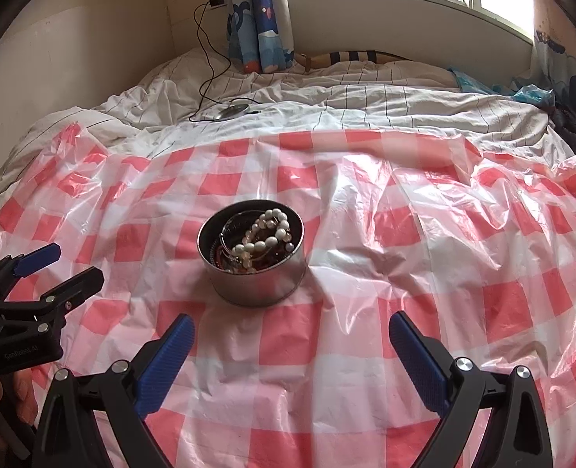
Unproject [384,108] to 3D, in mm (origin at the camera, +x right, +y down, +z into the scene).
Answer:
(243, -325, 516)

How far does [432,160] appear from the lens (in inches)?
12.26

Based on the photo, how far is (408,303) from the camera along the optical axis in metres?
0.179

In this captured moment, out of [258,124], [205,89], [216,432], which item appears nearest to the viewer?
[216,432]

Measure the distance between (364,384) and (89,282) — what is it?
19.8cm

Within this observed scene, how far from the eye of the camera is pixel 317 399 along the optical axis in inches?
5.01

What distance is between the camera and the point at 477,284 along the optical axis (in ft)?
0.555

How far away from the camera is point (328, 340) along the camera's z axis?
156mm

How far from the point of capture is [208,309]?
0.204m

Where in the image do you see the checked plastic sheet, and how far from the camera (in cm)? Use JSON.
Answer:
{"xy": [369, 397], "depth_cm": 12.6}

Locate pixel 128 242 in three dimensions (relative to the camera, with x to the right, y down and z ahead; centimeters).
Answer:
(-21.7, 0.7, 27.5)

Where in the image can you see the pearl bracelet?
(267, 233)

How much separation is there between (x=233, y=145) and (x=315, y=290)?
321 mm

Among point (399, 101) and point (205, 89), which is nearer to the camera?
point (399, 101)

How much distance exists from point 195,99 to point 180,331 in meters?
0.817

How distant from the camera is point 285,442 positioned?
0.383ft

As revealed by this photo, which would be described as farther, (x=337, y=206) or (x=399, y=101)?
(x=399, y=101)

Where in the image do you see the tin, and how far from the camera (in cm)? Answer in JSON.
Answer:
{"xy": [254, 257], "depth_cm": 20.6}

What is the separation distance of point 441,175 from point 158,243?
39.9 centimetres

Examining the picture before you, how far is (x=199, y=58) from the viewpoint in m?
0.663
